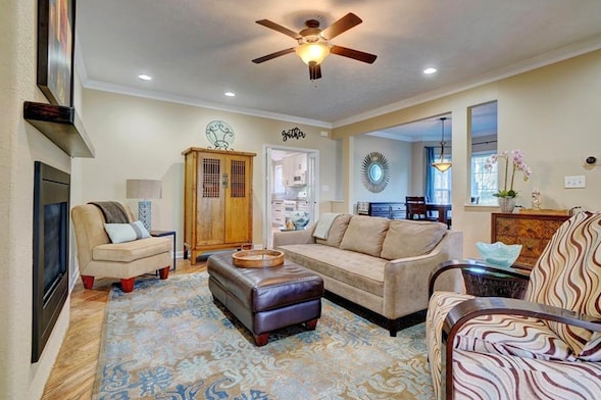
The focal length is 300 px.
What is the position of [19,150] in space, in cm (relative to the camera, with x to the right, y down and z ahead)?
(-98, -17, 107)

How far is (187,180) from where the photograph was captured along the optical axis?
4.81 meters

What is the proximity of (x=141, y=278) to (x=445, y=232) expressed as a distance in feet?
11.8

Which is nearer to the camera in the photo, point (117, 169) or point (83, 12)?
point (83, 12)

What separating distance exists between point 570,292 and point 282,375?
149cm

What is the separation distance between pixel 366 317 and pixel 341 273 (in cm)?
43

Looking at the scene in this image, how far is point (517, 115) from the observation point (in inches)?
139

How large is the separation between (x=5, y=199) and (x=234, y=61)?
3.04 m

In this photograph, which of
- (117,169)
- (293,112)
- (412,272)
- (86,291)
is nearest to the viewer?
(412,272)

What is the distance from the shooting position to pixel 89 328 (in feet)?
7.99

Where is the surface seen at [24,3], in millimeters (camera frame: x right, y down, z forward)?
(-980, -701, 1080)

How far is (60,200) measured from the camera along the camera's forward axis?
5.90ft

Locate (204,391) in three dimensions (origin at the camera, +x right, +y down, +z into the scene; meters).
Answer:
(-0.51, 1.02, 1.63)

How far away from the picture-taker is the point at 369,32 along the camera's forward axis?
9.33ft

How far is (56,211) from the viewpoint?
1855mm

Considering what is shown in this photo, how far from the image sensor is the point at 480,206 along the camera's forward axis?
3864mm

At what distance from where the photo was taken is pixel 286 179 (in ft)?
27.7

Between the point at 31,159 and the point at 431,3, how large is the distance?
2.85 m

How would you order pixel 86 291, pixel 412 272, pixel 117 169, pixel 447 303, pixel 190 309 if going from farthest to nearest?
pixel 117 169 > pixel 86 291 > pixel 190 309 > pixel 412 272 > pixel 447 303

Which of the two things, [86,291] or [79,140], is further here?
[86,291]

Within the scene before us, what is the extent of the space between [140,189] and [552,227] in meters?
4.94

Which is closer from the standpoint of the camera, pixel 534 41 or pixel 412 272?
pixel 412 272

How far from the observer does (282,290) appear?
7.01 feet
